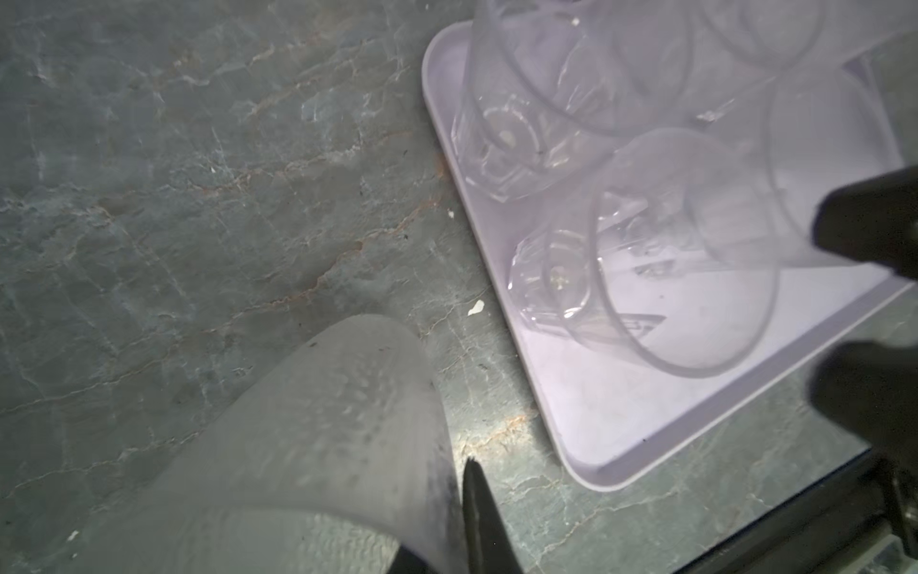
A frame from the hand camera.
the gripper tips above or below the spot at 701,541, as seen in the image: above
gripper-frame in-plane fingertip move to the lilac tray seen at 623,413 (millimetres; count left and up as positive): -108, -69
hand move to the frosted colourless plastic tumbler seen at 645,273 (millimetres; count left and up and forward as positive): -126, 3, 130
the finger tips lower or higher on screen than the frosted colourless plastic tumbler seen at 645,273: lower
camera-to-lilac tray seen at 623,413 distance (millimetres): 205
